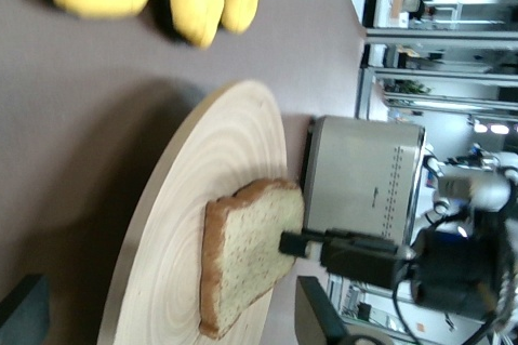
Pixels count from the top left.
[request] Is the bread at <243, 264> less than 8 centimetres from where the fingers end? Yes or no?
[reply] no
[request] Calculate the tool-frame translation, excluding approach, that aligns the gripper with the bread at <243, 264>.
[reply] 4.7 centimetres to the right, 5.2 centimetres down
